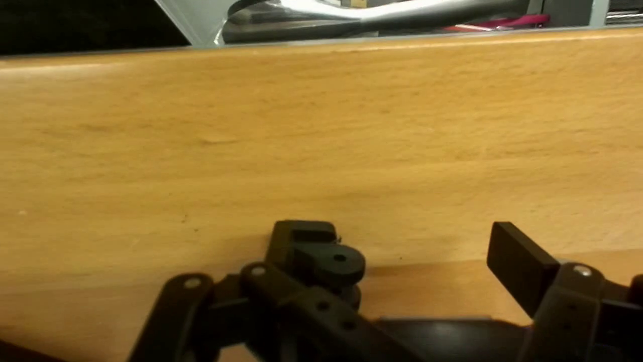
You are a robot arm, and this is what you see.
The depth of the spot at pixel (475, 301) exceeds that of the spot at pixel (187, 86) by 2.3 inches.
From the viewpoint of this photo, the spot at pixel (363, 204) is 7.4 inches away.
The spot at pixel (356, 91) lies at roughly 6.6 inches from the camera.
Comparing the spot at pixel (349, 205) with the spot at pixel (540, 269), the nearer to the camera is the spot at pixel (540, 269).
